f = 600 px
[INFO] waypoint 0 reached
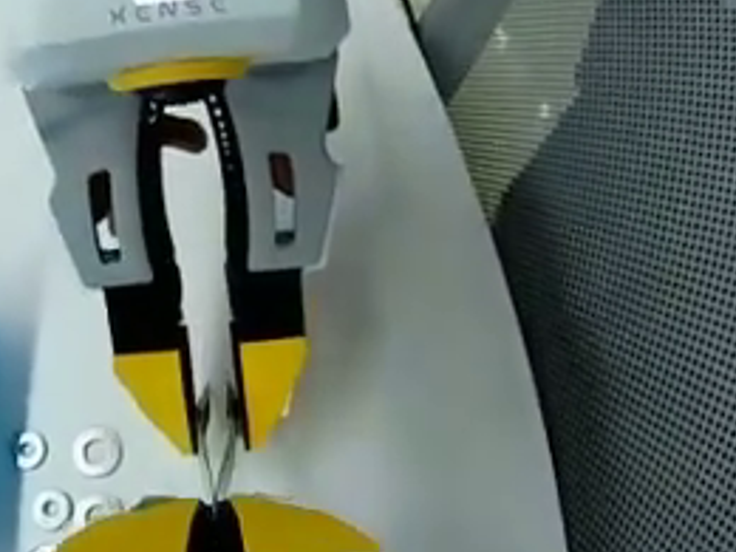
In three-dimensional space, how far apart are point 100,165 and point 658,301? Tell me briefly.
My estimate is 8.6 inches.
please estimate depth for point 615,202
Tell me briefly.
10.2 inches or so.
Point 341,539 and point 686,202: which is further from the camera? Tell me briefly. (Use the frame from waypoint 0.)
That's point 686,202.
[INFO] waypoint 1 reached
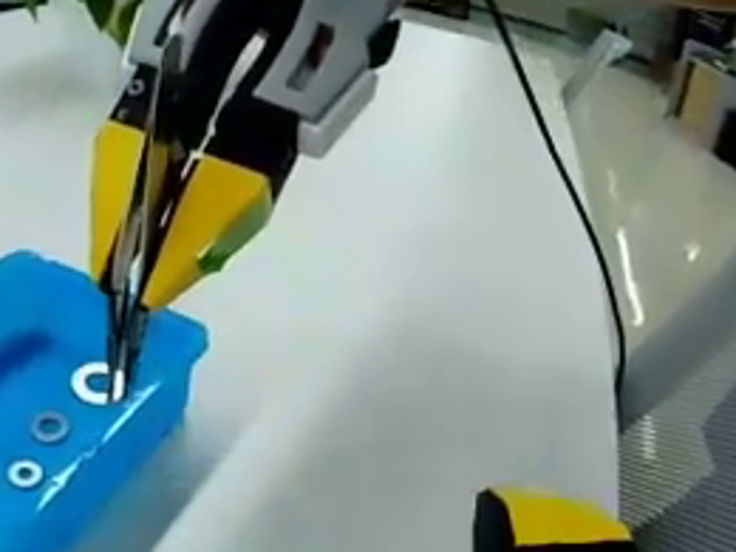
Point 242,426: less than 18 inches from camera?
yep
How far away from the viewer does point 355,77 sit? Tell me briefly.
Roughly 6.8 inches.
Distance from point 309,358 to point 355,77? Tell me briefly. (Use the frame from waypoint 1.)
Roughly 8.2 inches in a straight line.
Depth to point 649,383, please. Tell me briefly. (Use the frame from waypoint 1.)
The depth is 15.4 inches.
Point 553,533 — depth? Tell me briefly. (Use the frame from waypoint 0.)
8.3 inches from the camera.
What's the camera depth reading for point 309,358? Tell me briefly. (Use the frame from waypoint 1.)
Roughly 13.8 inches from the viewpoint.
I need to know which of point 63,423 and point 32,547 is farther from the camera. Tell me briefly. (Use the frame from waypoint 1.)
Point 63,423 is farther.
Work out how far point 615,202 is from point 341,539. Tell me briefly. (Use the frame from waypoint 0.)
Close to 8.6 inches.
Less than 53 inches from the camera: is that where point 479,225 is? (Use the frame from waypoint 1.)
yep
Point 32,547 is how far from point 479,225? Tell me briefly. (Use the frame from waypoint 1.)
About 18.6 inches.
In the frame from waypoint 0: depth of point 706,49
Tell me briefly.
Estimated at 8.4 inches.
